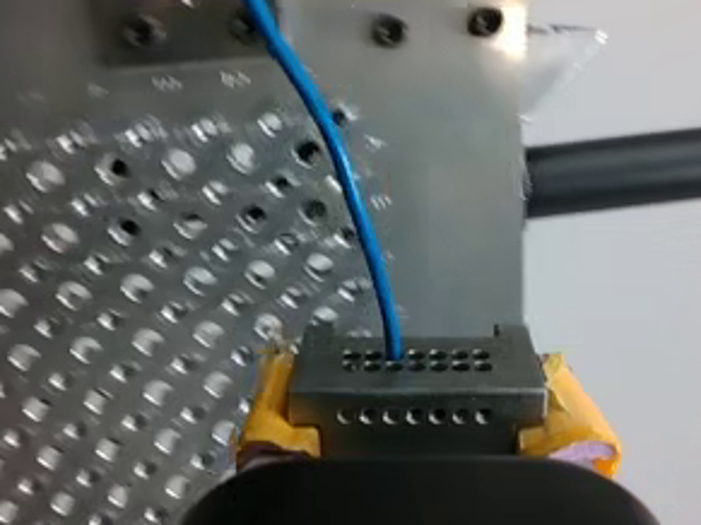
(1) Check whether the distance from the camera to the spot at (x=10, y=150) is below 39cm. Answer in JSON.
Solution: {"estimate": true}
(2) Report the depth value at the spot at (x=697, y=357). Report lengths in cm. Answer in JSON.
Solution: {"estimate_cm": 32.0}
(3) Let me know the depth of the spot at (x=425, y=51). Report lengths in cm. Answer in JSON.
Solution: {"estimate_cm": 22.9}
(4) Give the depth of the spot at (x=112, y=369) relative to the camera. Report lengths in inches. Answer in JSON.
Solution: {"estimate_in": 10.1}
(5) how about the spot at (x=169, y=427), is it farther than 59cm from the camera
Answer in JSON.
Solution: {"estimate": false}
